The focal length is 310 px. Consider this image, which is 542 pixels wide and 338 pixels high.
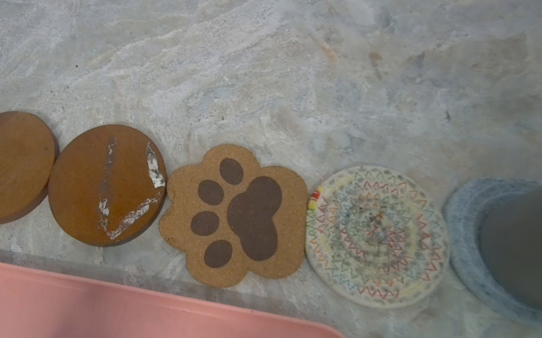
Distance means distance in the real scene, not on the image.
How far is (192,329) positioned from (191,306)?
0.02 meters

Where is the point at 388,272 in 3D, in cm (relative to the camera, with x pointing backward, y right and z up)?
(-26.5, 8.5, -7.6)

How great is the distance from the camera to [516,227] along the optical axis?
255 mm

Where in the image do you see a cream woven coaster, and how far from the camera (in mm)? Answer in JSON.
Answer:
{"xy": [375, 236], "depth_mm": 276}

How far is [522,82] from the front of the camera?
0.36 meters

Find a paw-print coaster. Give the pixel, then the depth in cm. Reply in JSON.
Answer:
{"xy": [234, 218], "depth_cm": 26.7}

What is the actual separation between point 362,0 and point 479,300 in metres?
0.29

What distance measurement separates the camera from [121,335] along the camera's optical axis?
0.21 m

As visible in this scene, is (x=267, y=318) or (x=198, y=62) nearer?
(x=267, y=318)

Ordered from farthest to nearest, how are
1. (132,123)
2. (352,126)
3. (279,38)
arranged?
1. (279,38)
2. (352,126)
3. (132,123)

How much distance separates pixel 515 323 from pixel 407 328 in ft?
0.24

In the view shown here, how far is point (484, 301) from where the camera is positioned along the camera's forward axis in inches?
10.62

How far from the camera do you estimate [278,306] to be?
9.76 inches

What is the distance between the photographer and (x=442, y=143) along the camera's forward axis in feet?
1.07

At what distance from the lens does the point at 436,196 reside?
12.02 inches

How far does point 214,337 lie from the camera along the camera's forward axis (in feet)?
0.74

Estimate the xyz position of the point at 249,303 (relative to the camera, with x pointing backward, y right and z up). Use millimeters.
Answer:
(-245, -17, -101)

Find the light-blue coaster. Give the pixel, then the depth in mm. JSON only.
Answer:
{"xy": [463, 231], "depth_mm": 288}

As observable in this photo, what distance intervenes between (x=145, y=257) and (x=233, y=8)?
27.6cm

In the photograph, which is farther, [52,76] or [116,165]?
[52,76]
